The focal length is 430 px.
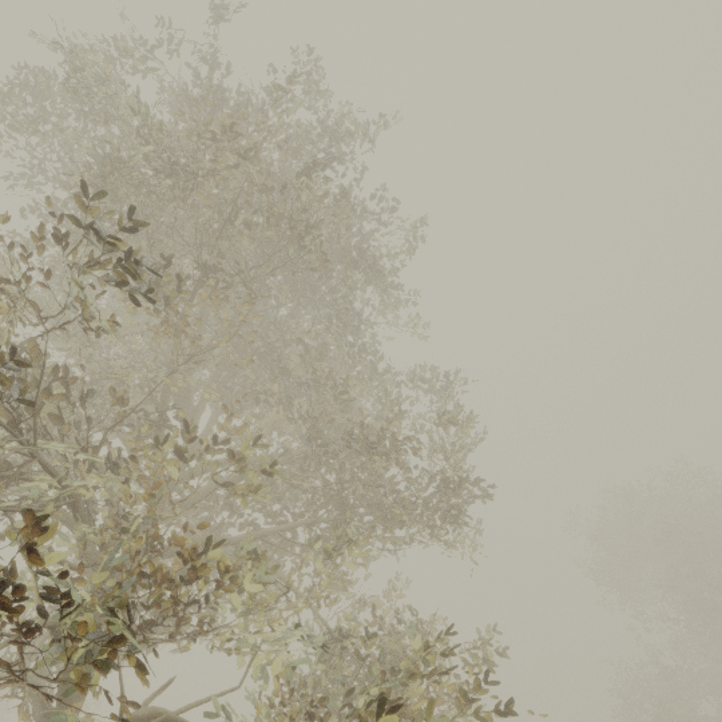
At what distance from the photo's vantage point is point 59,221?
329 centimetres

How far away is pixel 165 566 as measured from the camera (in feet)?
12.8

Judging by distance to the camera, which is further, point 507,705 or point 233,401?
point 233,401

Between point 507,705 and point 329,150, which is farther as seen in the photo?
point 329,150

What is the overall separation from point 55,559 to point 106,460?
6.22 feet

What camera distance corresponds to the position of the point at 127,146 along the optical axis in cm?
644

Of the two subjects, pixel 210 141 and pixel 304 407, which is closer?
pixel 210 141

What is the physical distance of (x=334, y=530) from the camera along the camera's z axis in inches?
214

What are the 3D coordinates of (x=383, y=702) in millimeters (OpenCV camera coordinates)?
(161, 2472, 2999)

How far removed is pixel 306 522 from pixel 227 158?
609 centimetres

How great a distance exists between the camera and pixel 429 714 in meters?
2.91

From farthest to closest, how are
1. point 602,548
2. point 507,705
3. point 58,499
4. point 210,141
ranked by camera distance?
point 602,548 > point 210,141 > point 58,499 > point 507,705

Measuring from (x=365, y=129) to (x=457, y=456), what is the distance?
6.27m

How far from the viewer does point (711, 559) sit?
2132cm

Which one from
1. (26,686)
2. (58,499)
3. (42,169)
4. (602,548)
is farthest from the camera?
(602,548)

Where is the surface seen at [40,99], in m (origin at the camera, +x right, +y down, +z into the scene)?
(-5.41, -4.40, 7.50)

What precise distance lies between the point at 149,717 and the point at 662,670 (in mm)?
28341

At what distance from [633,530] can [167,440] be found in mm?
29917

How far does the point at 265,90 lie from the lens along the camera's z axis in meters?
8.32

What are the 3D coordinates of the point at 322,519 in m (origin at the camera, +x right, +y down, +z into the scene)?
(-0.71, 2.98, 7.92)

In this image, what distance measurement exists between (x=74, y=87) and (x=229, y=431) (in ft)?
18.2

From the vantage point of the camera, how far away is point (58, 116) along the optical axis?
6.79 metres

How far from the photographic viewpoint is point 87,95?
6.72 metres
